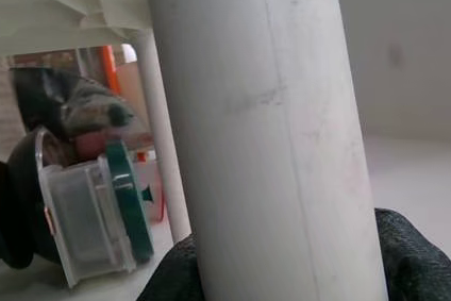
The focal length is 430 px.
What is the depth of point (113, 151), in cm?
99.8
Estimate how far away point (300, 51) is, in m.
0.061
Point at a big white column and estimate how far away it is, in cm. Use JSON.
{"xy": [246, 4], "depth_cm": 5.9}
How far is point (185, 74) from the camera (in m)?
0.062
